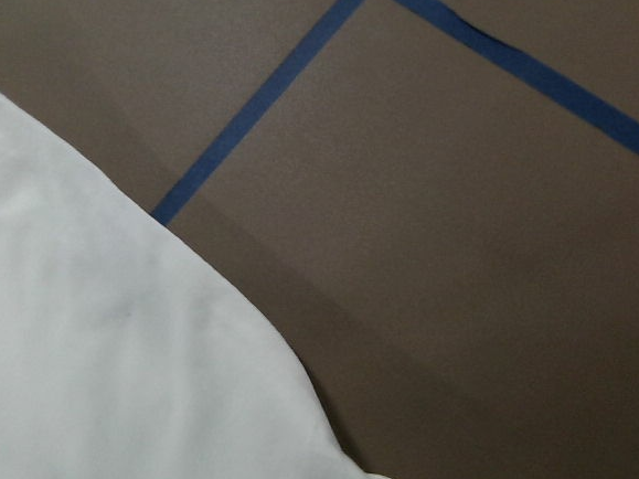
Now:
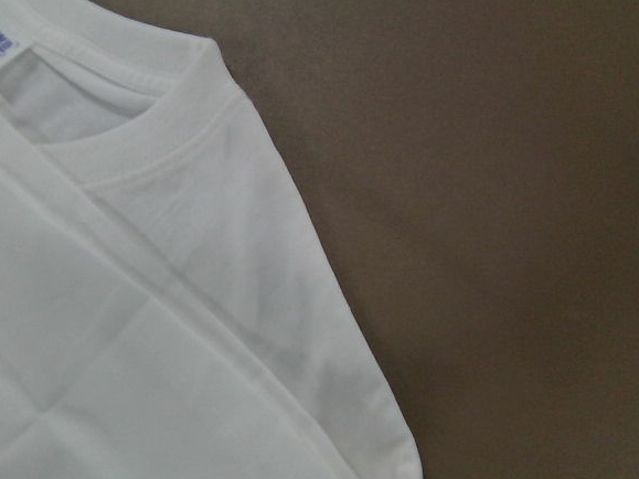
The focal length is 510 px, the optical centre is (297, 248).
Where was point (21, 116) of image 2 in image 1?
out of view
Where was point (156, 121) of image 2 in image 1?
out of view
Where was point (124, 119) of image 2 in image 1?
out of view
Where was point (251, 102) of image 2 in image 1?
out of view
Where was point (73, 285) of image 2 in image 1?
out of view
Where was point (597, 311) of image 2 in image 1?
out of view
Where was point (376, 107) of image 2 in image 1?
out of view
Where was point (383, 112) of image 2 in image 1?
out of view
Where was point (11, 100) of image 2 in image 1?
out of view
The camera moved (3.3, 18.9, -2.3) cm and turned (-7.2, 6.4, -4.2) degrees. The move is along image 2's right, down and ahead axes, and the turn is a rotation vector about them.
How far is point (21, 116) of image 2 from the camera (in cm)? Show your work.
Match in image 1: out of view, so can't triangulate
Depth ≈ 21.8 cm
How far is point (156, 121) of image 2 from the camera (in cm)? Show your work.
Match in image 1: out of view, so can't triangulate
Depth ≈ 20.9 cm
